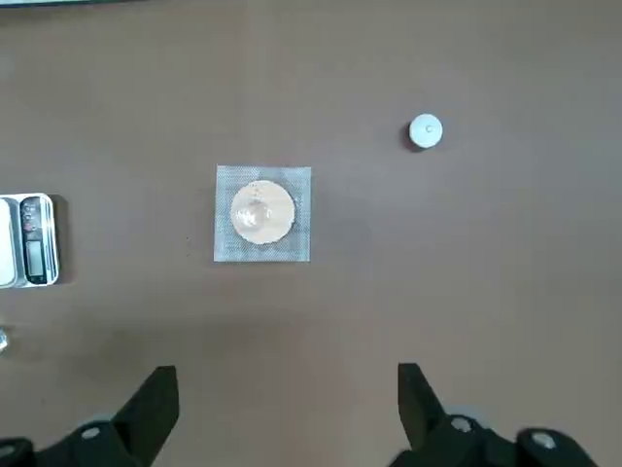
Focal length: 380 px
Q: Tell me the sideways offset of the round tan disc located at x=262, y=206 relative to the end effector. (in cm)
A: Looks like 5.7 cm left.
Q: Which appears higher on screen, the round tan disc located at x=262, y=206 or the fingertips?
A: The round tan disc located at x=262, y=206 is higher in the picture.
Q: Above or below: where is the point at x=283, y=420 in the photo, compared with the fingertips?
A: In the photo, the point at x=283, y=420 is below the fingertips.
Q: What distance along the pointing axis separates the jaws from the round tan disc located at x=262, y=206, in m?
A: 0.344 m forward.
